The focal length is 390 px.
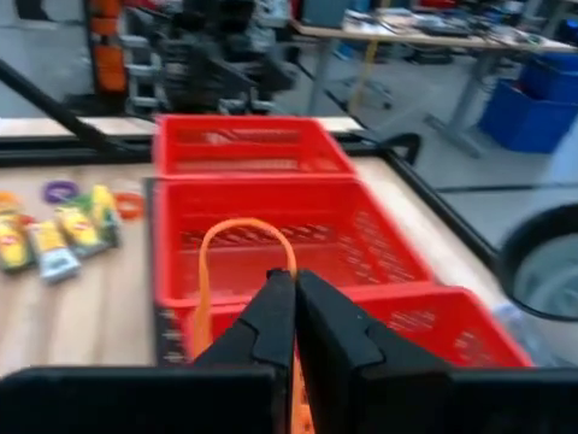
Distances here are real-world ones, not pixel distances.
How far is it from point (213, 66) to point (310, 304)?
39.6 centimetres

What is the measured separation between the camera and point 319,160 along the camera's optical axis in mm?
368

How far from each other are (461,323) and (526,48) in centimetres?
281.3

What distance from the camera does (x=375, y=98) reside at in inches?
139.08

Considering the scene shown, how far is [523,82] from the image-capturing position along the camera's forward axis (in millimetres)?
2978

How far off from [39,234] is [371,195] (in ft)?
1.309

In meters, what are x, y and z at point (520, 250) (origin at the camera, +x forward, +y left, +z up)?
(0.374, -0.209, -0.030)

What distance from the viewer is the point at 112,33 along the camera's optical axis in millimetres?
2609

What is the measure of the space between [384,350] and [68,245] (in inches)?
19.13

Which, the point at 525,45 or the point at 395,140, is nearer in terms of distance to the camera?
the point at 395,140

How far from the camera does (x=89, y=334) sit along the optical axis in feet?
1.273

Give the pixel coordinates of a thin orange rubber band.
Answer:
(287,251)

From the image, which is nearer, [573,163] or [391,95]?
[573,163]

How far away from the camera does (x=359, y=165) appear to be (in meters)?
0.752

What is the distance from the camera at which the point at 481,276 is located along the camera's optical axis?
1.793ft

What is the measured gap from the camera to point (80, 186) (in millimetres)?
582

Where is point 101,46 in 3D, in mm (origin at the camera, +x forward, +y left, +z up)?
(2637, 1309, 1192)

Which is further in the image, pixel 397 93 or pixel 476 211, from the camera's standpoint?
pixel 397 93
